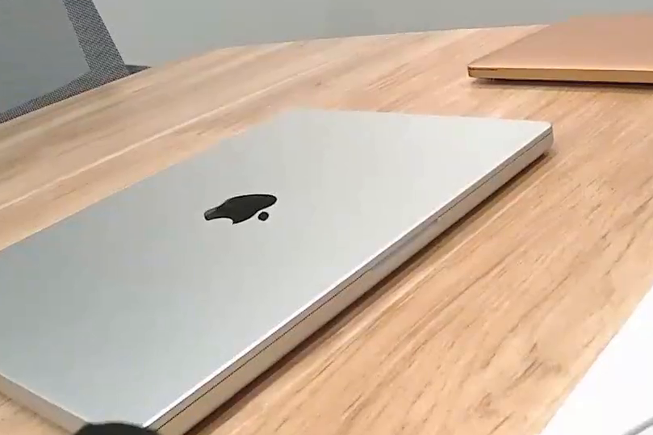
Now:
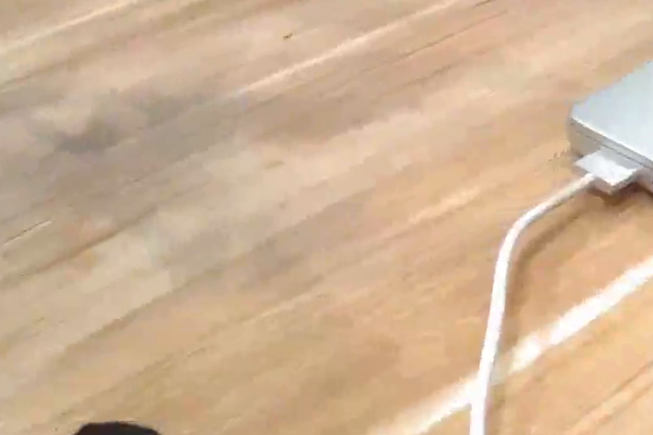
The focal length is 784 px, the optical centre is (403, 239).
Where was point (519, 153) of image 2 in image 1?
out of view
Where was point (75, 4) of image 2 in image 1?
out of view
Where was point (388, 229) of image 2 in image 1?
out of view
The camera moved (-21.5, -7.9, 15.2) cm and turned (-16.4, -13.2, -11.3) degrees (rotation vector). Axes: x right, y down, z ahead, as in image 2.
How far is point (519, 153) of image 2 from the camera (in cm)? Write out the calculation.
Match in image 1: out of view, so can't triangulate
Depth by eye ~ 27.8 cm
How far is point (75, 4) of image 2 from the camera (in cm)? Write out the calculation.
Match in image 1: out of view, so can't triangulate
Depth by eye ~ 46.8 cm
